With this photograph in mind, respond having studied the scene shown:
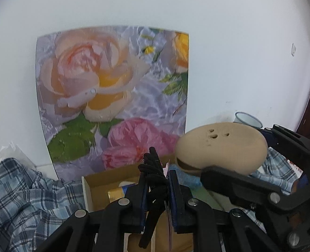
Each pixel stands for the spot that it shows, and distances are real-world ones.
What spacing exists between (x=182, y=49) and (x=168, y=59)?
0.130 feet

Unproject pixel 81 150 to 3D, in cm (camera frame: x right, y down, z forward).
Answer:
(-13.8, 4.3, 24.3)

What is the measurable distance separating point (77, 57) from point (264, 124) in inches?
38.99

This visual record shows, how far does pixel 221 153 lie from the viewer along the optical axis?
8.8cm

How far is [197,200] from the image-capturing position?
0.077 m

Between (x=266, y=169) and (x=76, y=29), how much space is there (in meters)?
0.566

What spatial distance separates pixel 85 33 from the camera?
0.185 meters

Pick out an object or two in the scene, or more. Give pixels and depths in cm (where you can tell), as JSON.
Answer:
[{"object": "blue plaid cloth", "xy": [18, 201]}, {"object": "floral poster", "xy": [111, 96], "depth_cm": 23.8}, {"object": "black braided cord", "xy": [152, 194]}]

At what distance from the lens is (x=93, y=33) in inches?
7.51

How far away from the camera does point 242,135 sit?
0.103 m

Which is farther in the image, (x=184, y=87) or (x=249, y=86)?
(x=249, y=86)

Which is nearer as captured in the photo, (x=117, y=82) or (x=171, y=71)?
(x=117, y=82)

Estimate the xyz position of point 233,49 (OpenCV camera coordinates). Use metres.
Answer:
(0.241, -0.246, 0.358)

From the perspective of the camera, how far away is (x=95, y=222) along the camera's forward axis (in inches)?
2.38

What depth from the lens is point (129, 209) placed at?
7.2 centimetres

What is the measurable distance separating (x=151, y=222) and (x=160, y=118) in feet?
0.707

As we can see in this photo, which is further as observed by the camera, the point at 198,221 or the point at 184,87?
the point at 184,87

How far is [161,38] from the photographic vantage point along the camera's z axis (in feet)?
0.776
